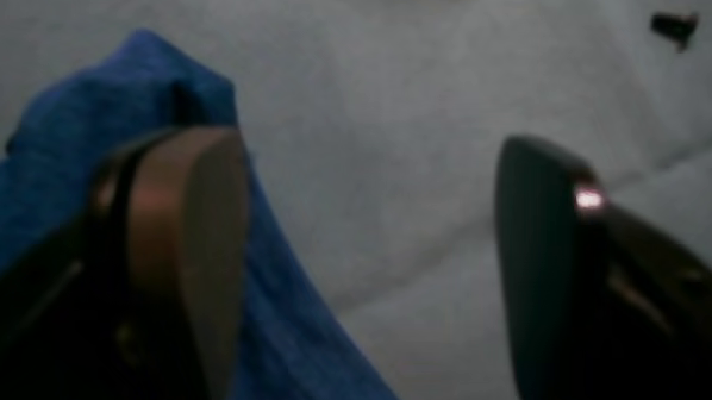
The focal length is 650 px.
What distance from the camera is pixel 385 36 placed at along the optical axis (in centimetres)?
22.7

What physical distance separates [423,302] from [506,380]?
0.035 metres

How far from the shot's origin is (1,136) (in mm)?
212

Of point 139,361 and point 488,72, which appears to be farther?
point 488,72

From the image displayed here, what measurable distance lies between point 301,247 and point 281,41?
7.2 cm

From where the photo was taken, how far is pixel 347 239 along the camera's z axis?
8.18 inches

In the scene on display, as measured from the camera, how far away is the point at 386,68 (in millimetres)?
224

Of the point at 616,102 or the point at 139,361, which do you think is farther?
the point at 616,102

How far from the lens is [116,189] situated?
0.277 ft

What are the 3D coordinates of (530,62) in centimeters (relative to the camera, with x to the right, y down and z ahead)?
(6.1, -4.8, 22.8)

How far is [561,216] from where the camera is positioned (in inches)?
3.36

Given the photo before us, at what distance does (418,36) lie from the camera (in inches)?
8.97

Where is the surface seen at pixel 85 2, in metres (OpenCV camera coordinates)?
(-0.092, -0.067, 0.225)

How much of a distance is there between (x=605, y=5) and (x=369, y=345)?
0.148 m

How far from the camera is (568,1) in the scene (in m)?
0.235

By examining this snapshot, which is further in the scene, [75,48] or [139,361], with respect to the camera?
[75,48]

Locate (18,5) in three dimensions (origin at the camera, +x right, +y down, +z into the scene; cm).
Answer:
(-11.4, -6.6, 22.4)

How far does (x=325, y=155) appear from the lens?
0.215 m

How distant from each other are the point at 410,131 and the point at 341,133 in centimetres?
2.3

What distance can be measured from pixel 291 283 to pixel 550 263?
0.124m

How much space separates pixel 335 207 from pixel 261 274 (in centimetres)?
3.2
